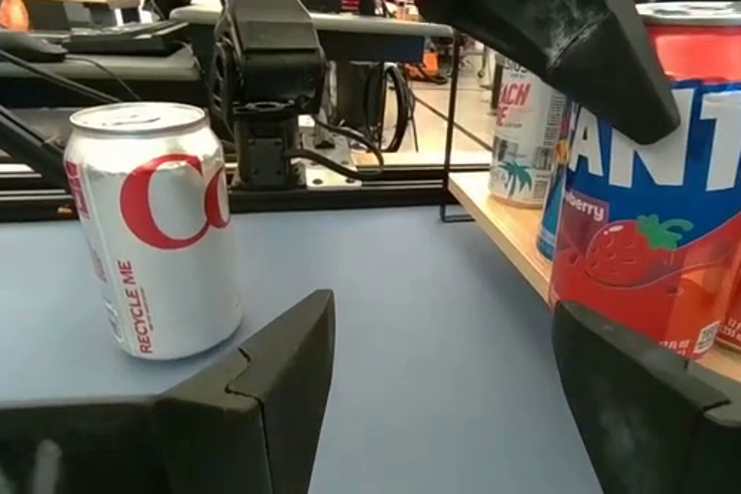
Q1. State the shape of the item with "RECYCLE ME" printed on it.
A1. an upright cylinder

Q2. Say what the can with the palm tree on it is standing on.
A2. The can with the palm tree is standing on a light wooden board.

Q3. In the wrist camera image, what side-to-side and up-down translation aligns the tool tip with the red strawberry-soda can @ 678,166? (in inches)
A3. Correction is 2.6 inches right and 1.1 inches up.

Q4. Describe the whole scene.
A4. Several drink cans stand around a blue-grey work surface, with a silver one on the left and others on a wooden board to the right. Black gripper fingers reach in from the bottom, and parts of black robotic equipment appear above. A cluttered room with cables and desks is visible in the background.

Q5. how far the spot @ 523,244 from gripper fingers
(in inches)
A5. 7.5 inches in a straight line.

